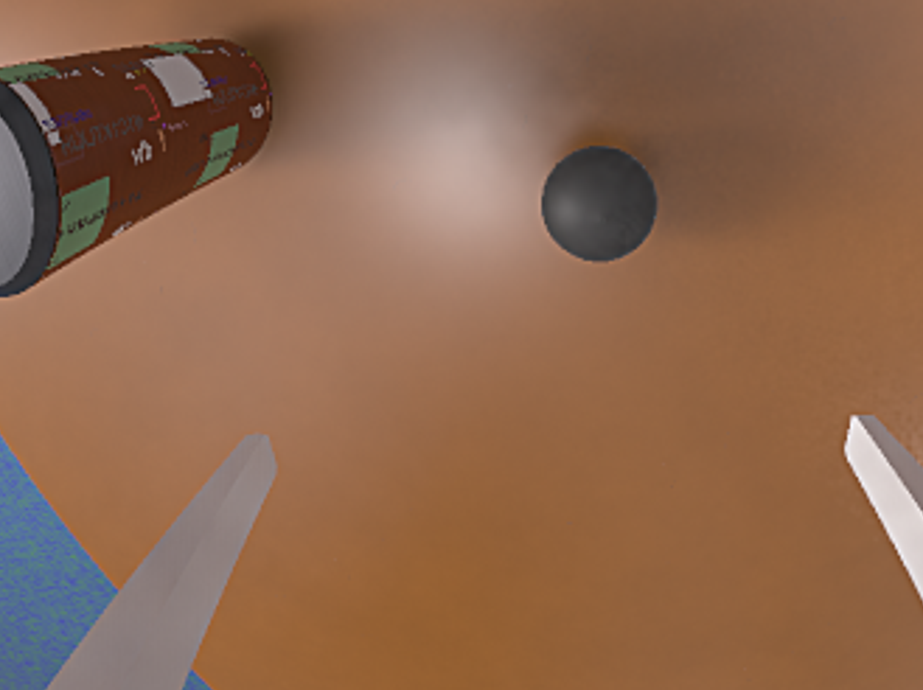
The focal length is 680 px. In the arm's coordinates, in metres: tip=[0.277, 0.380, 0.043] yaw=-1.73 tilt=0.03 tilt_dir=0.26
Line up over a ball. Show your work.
Ball: at (598, 203)
Spot straight below the gripper: (558, 243)
Gap right in the picture ≈ 0.013 m
Gap up in the picture ≈ 0.016 m
Picture right, in the arm's axes = (cos(yaw), sin(yaw)) = (cos(-1.73), sin(-1.73)) = (-0.159, -0.987)
Picture up, in the arm's axes = (-sin(yaw), cos(yaw)) = (0.987, -0.159)
Move = gap right * picture right + gap up * picture up = 0.013 * (-0.159, -0.987) + 0.016 * (0.987, -0.159) = (0.014, -0.015) m
New position = tip + move = (0.277, 0.380) + (0.014, -0.015) = (0.291, 0.365) m
Length of the move = sqrt(0.014^2 + (-0.015)^2) = 0.021 m
Lined up before the move (within 0.02 m)? 0.021 >= 0.02, so no
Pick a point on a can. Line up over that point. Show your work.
Can: at (77, 152)
Spot straight below the gripper: (558, 243)
Gap right in the picture ≈ -0.105 m
Gap up in the picture ≈ 0.056 m
Picture right, in the arm's axes = (cos(yaw), sin(yaw)) = (cos(-1.73), sin(-1.73)) = (-0.159, -0.987)
Picture up, in the arm's axes = (-sin(yaw), cos(yaw)) = (0.987, -0.159)
Move = gap right * picture right + gap up * picture up = -0.105 * (-0.159, -0.987) + 0.056 * (0.987, -0.159) = (0.072, 0.095) m
New position = tip + move = (0.277, 0.380) + (0.072, 0.095) = (0.349, 0.475) m
Length of the move = sqrt(0.072^2 + 0.095^2) = 0.119 m
Lined up before the move (within 0.02 m)? 0.119 >= 0.02, so no
